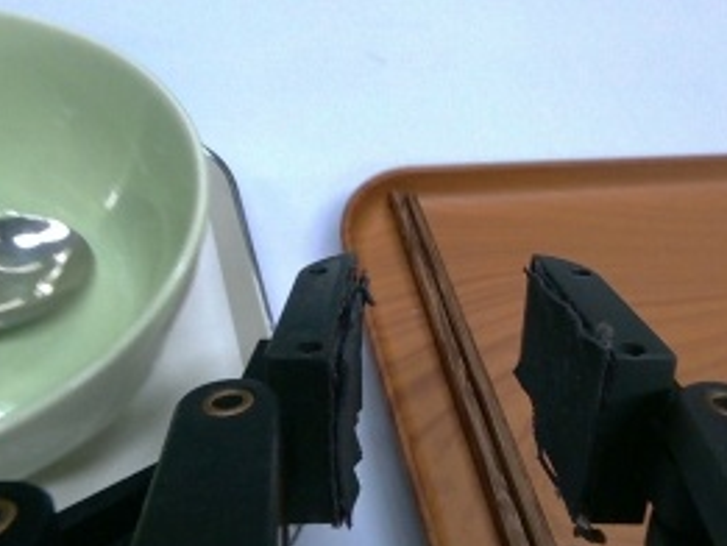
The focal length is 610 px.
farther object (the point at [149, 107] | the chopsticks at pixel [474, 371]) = chopsticks at pixel [474, 371]
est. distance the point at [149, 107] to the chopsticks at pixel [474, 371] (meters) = 0.12
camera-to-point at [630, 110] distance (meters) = 0.30
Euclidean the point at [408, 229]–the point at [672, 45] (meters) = 0.24
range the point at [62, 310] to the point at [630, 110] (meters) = 0.27
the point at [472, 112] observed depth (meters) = 0.27
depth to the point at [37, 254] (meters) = 0.17
